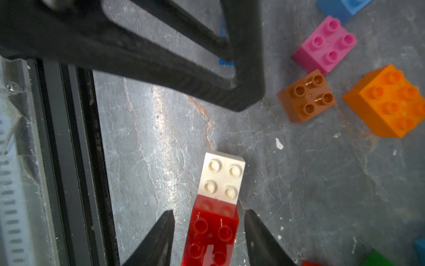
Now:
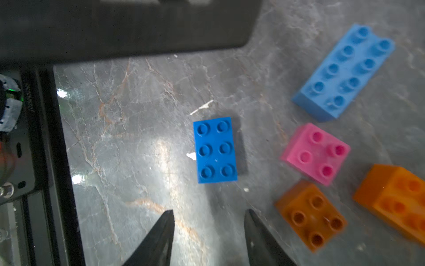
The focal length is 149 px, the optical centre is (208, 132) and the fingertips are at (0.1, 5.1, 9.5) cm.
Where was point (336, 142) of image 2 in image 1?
[346, 33]
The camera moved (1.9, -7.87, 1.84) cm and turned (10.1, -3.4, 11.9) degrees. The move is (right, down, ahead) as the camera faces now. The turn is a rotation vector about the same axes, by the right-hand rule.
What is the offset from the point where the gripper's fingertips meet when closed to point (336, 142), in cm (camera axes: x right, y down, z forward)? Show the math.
Match in image 1: (346, 33)
Lens distortion: small
With the camera's turn undone = (346, 33) rotated by (-10.1, 3.4, -11.9) degrees = (327, 39)
Disparity in y = 39 − 142 = -103 px
Pixels from centre = 39 − 132 = -93 px
Depth = (focal length × move down − pixels from centre × move ahead) / disparity = (149 × (-7.87) − (-93) × 1.84) / (-103) = (-1172.63 − (-171.12)) / (-103) = -1001.51 / (-103) = 9.7 cm
Right of the camera = (x − centre x) × depth / focal length = (336 − 208) × 9.7 / 149 = 8.3 cm
Down from the camera = (y − centre y) × depth / focal length = (142 − 132) × 9.7 / 149 = 0.7 cm
From the fingertips = (right, down, depth) − fingertips = (8.3, 0.7, 9.7) − (0.1, 5.1, 9.5) = (8.2, -4.4, 0.2) cm
If I closed now, would that point be between the fingertips? no
